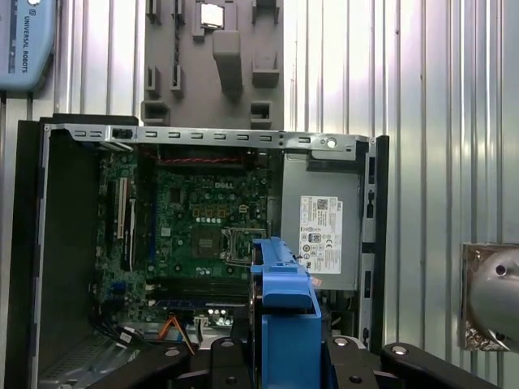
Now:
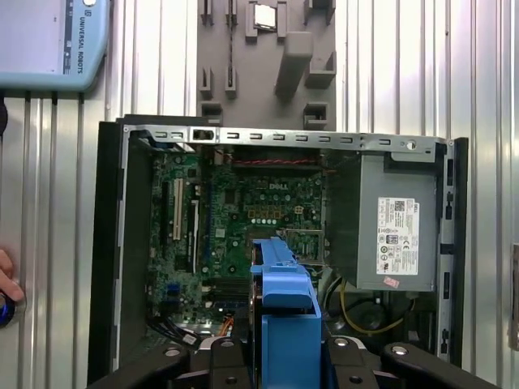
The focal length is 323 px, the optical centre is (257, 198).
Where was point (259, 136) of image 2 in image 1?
[178, 135]
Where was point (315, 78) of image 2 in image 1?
[260, 77]
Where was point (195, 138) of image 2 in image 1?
[114, 137]
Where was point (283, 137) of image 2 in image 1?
[201, 135]
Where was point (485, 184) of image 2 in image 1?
[435, 183]
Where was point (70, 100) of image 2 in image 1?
[19, 99]
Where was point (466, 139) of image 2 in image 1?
[387, 138]
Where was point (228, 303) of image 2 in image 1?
[172, 301]
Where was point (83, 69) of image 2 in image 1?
[27, 68]
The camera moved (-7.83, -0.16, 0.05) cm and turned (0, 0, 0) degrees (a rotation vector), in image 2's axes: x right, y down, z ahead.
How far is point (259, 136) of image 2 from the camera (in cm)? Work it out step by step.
In image 1: (178, 135)
Lens distortion: small
Corrected for the turn = (178, 135) rotated by (0, 0, 0) degrees = (178, 135)
Shift in x = 178 - 259 = -81 px
Pixels from centre = 178 - 257 = -79 px
Depth = (focal length · move right - pixels from centre · move ahead) / shift = (323 · (-7.83) - (-79) · 0.05) / (-81) = (-2529.09 - (-3.95)) / (-81) = -2525.14 / (-81) = 31.2 cm
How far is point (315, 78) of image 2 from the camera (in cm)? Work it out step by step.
In image 1: (260, 77)
Lens distortion: small
Corrected for the turn = (260, 77) rotated by (0, 0, 0) degrees = (260, 77)
Shift in x = 260 - 315 = -55 px
Pixels from centre = 260 - 257 = 3 px
Depth = (focal length · move right - pixels from centre · move ahead) / shift = (323 · (-7.83) - 3 · 0.05) / (-55) = (-2529.09 - 0.15) / (-55) = -2529.24 / (-55) = 46.0 cm
